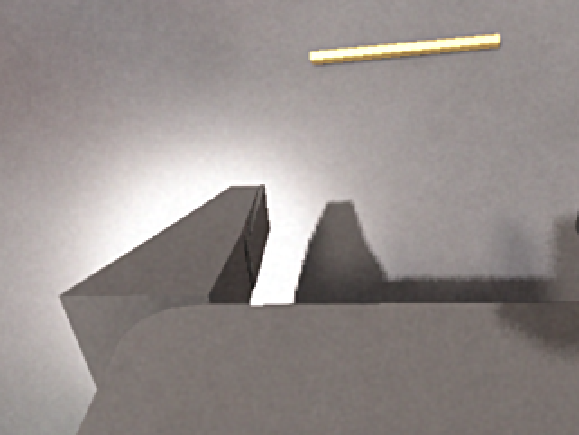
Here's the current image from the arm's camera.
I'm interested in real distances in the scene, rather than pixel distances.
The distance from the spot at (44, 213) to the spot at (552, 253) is 19.7 centimetres.
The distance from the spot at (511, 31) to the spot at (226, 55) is 11.7 centimetres.
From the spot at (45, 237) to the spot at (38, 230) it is 0.4 centimetres.
